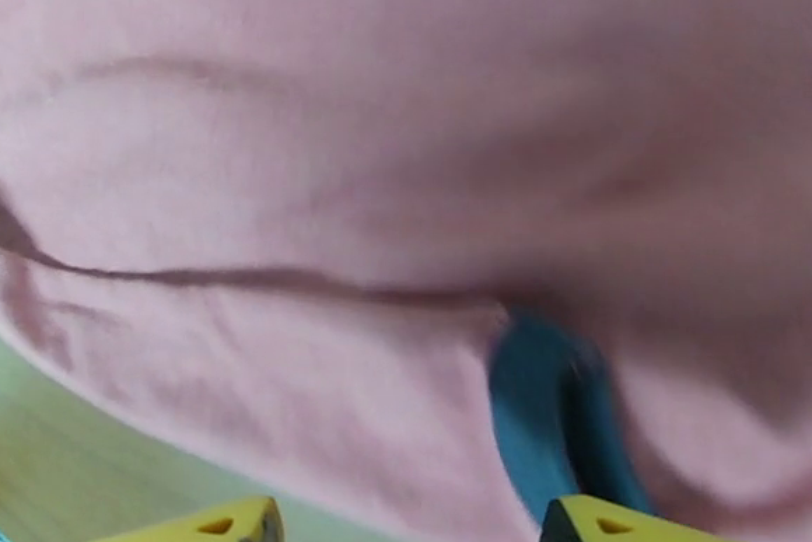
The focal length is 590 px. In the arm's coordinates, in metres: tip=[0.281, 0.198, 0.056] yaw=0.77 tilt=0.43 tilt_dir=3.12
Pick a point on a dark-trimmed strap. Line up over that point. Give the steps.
Dark-trimmed strap: pixel (555, 408)
Going straight down, the gripper lands at: (489, 411)
Gap right in the picture ≈ 0.014 m
Gap up in the picture ≈ 0.003 m
Picture right, in the arm's axes = (cos(yaw), sin(yaw)) = (cos(0.77), sin(0.77)) = (0.718, 0.696)
Picture up, in the arm's axes = (-sin(yaw), cos(yaw)) = (-0.696, 0.718)
Move = gap right × picture right + gap up × picture up = 0.014 × (0.718, 0.696) + 0.003 × (-0.696, 0.718) = (0.008, 0.012) m
Goal = tip + move = (0.281, 0.198) + (0.008, 0.012) = (0.289, 0.210) m
Length of the move = √(0.008² + 0.012²) = 0.014 m
Lined up before moving (within 0.02 m)? 0.014 < 0.02, so yes
